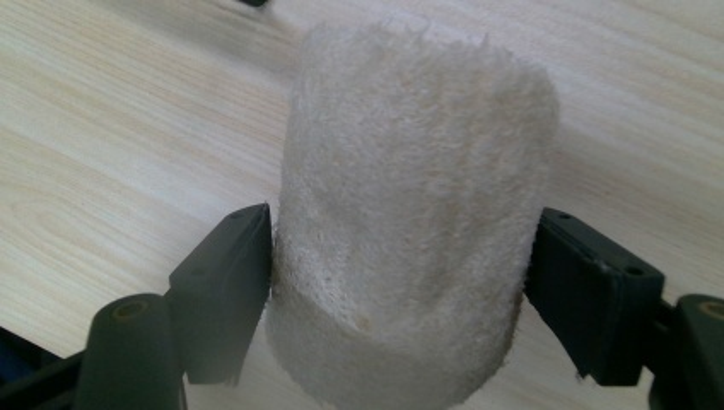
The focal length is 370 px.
Camera-to-fuzzy cream roll at pixel <410, 212> range?
65 millimeters or so.
I want the one farther from the camera, pixel <116, 291> or pixel <697, 363>.
Probably pixel <116, 291>.
What depth does the camera see pixel <374, 94> at?
I'd estimate 62 millimeters.
Tell me the distance between the fuzzy cream roll at pixel <410, 212> and pixel <374, 94>.
That's roughly 21 millimeters.
Pick the nearer of pixel <260, 24> and pixel <521, 134>.
Pixel <521, 134>.
Give me the depth of pixel <560, 363>.
Close to 136 millimeters.
